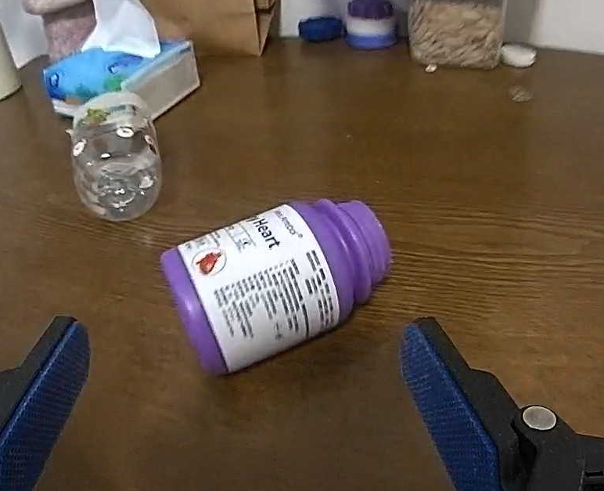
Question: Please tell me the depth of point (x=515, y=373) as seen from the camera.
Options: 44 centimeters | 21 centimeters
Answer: 21 centimeters

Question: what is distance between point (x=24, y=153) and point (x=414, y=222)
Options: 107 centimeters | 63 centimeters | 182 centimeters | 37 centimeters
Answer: 37 centimeters

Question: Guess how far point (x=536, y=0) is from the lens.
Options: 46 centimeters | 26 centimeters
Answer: 46 centimeters

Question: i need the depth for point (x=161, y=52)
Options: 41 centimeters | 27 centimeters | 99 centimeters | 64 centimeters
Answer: 41 centimeters

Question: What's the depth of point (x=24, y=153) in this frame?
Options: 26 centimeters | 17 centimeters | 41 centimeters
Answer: 41 centimeters

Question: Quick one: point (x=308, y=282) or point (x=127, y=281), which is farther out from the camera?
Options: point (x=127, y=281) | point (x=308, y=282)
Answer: point (x=127, y=281)

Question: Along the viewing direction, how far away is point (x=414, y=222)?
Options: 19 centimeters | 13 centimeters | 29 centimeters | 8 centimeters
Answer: 29 centimeters

